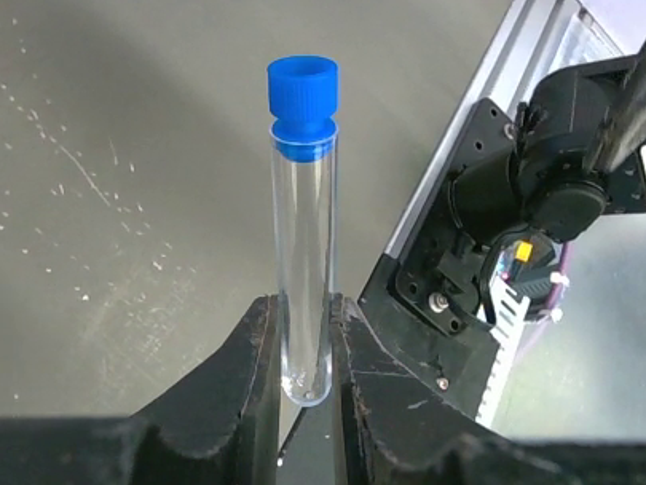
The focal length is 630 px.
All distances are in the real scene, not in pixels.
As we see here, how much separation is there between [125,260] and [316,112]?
23.8 cm

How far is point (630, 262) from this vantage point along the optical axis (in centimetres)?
57.1

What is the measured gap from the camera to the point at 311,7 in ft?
1.433

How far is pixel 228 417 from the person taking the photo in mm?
79

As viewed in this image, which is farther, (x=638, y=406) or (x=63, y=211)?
(x=638, y=406)

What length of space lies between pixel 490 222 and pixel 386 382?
34.6 cm

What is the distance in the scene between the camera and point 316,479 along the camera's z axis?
0.349 meters

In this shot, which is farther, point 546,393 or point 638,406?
point 638,406

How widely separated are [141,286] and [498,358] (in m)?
0.261

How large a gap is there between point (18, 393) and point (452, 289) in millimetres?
275

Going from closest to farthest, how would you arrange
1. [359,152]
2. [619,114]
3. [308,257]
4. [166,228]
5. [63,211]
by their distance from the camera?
[619,114], [308,257], [63,211], [166,228], [359,152]

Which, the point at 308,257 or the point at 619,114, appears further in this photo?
the point at 308,257

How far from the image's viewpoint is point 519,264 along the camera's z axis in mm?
489

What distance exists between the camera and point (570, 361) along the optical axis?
0.493m

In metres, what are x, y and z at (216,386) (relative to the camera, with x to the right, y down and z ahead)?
(-0.016, 0.021, 0.090)

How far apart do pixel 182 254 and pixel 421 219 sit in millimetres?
175

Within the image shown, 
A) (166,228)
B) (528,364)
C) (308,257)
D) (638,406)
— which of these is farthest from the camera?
(638,406)

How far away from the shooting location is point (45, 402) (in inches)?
11.20

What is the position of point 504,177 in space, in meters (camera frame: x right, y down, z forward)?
(0.116, -0.041, 0.402)

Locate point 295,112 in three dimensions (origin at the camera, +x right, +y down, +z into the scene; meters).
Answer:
(-0.005, -0.022, 0.107)

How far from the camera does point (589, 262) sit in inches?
21.17

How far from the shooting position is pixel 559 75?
36.8 centimetres

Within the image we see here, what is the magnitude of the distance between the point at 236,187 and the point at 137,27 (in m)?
0.109
